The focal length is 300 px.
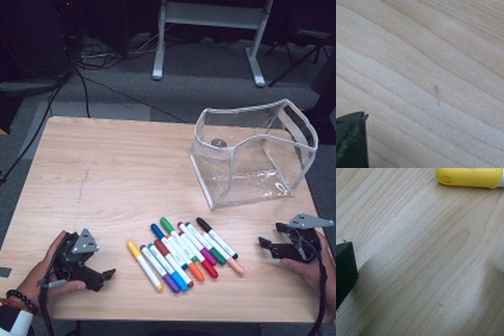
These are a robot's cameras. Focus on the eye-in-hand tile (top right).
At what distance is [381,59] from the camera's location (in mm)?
133

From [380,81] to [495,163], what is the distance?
2.26 inches

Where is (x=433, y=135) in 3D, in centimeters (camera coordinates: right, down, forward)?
(0.5, 2.0, 11.1)

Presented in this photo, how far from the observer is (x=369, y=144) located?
0.361 ft

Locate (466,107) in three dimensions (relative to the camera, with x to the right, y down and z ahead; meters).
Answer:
(0.019, 0.009, 0.117)

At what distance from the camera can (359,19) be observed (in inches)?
5.84

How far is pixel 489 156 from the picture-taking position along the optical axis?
10.5 centimetres

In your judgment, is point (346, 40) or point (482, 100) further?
point (346, 40)

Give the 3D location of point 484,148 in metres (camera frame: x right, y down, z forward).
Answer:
(0.024, 0.024, 0.107)

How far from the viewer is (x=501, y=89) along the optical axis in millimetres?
121

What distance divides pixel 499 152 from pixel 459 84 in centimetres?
3.3

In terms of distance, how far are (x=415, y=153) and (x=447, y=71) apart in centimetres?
3.9

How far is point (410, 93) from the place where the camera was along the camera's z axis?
12.2cm

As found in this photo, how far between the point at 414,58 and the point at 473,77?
0.090 ft

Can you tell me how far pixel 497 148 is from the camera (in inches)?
4.19

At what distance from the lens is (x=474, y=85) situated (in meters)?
0.12

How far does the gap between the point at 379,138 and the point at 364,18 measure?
6.5cm

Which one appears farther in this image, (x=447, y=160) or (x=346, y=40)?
(x=346, y=40)

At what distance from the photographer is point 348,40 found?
0.14 metres
